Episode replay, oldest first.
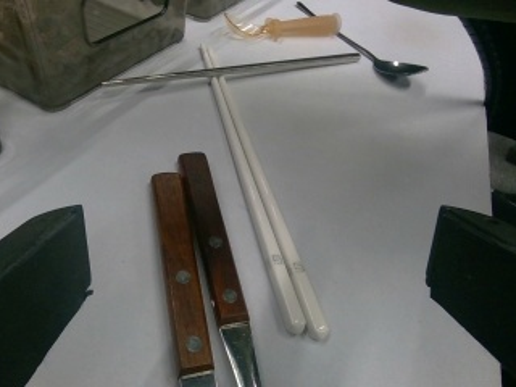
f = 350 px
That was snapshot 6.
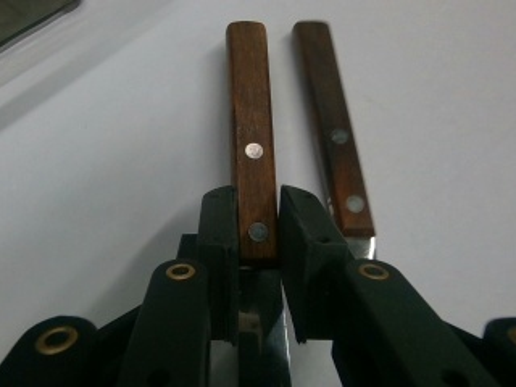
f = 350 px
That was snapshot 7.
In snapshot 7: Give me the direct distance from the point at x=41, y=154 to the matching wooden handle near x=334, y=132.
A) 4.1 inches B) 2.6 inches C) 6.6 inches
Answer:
A
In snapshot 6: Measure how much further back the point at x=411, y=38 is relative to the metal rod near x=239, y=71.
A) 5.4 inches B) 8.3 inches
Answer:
A
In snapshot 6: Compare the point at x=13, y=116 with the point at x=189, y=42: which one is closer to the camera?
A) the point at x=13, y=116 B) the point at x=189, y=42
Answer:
A
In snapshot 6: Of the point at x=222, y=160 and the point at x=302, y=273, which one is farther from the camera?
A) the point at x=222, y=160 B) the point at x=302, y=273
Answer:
A
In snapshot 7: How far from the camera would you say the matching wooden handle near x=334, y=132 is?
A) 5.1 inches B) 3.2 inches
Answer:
A
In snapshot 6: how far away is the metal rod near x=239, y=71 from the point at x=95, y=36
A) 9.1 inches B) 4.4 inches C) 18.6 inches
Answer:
B
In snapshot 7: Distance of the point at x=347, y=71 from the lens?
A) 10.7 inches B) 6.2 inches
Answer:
B
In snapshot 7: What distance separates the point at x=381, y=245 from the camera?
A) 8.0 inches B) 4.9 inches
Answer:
B
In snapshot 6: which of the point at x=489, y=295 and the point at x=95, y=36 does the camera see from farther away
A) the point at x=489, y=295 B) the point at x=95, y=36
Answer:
B
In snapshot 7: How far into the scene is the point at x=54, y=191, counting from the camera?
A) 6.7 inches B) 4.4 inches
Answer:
B
